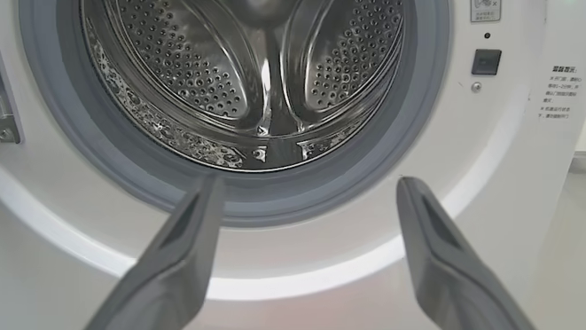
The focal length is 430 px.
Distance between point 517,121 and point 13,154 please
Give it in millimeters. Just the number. 426
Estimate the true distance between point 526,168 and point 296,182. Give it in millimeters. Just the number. 209
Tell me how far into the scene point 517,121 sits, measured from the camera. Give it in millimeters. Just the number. 351
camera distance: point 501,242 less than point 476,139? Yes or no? No
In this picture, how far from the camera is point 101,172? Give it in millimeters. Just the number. 386
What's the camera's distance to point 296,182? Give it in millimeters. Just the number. 402
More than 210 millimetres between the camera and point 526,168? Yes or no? Yes
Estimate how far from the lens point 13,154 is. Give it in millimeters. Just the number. 373
